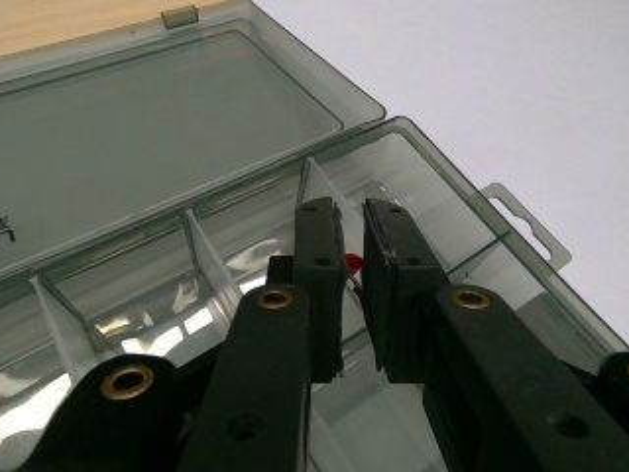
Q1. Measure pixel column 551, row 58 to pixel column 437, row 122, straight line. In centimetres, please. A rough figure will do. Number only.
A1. 12

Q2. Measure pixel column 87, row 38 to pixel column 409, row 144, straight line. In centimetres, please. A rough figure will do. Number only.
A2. 18

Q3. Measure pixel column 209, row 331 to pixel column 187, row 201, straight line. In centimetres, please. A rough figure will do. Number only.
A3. 5

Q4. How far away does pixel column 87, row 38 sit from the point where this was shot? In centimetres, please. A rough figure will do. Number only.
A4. 23

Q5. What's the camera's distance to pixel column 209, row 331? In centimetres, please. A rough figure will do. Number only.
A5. 16

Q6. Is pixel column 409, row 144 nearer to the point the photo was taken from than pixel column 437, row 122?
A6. yes

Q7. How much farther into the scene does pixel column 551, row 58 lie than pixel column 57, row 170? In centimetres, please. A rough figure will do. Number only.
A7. 11

